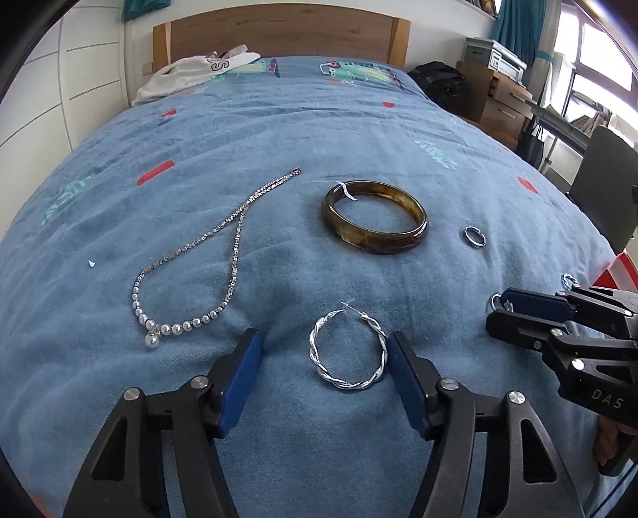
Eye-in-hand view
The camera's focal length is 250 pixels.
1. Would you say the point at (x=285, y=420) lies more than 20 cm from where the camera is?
no
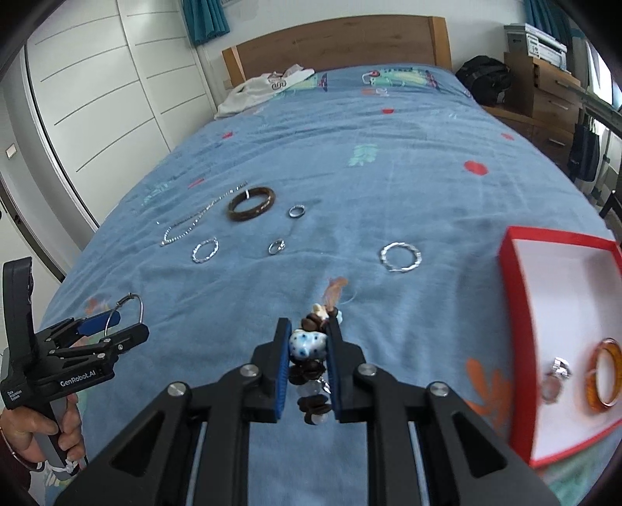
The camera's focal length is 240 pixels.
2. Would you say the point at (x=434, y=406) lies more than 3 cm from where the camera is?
yes
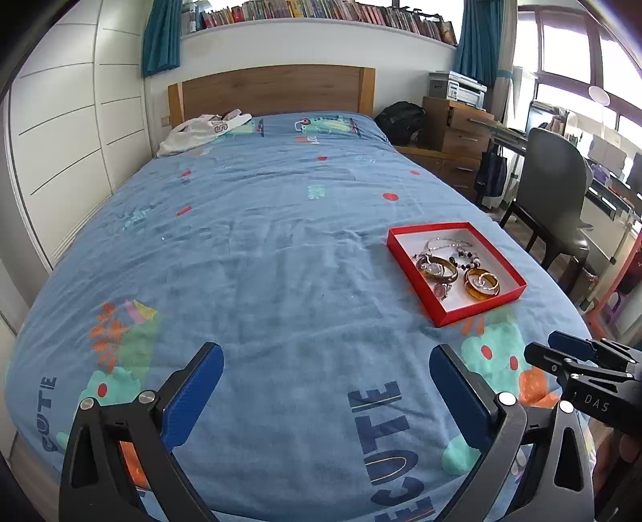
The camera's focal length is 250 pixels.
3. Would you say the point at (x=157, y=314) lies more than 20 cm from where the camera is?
yes
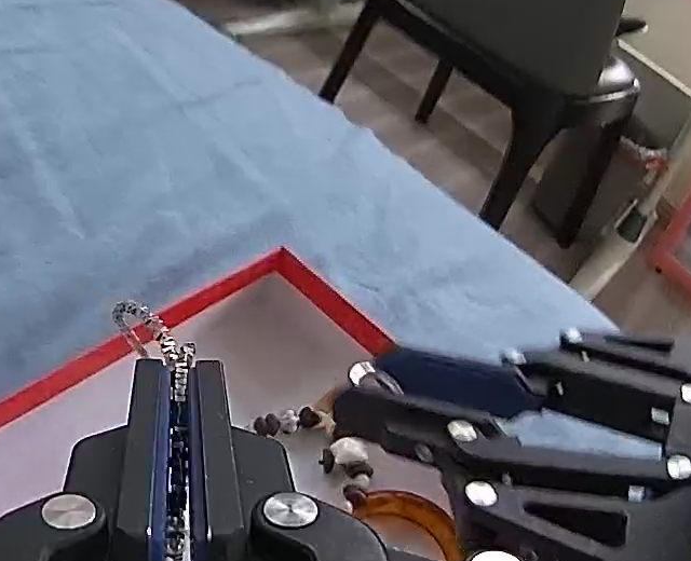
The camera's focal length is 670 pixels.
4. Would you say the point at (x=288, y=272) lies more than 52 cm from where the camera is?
no
